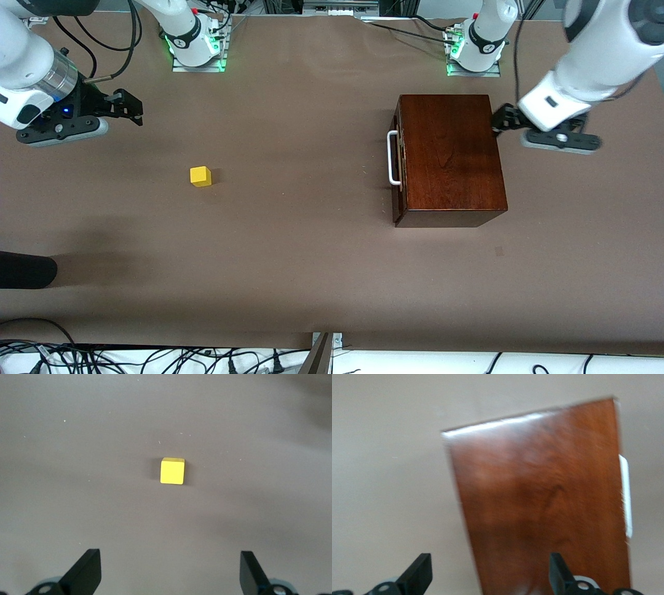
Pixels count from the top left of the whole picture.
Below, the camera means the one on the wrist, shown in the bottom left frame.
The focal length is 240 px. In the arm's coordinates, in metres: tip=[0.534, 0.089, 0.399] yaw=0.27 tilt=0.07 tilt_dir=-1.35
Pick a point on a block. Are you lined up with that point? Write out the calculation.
Block: at (173, 471)
Going straight down, the gripper lands at: (182, 466)
Offset right in the picture ≈ -0.019 m
Offset up in the picture ≈ -0.010 m
Picture right, in the arm's axes = (cos(yaw), sin(yaw)) = (cos(0.27), sin(0.27)) = (0.964, 0.267)
Picture up, in the arm's axes = (-sin(yaw), cos(yaw)) = (-0.267, 0.964)
Move = offset right × picture right + offset up × picture up = -0.019 × (0.964, 0.267) + (-0.010) × (-0.267, 0.964) = (-0.016, -0.015) m
Goal = tip + move = (0.534, 0.089) + (-0.016, -0.015) = (0.518, 0.074) m
Distance to move = √((-0.016)² + (-0.015)²) = 0.022 m
Lined up (within 0.02 m)? 0.022 ≥ 0.02, so no
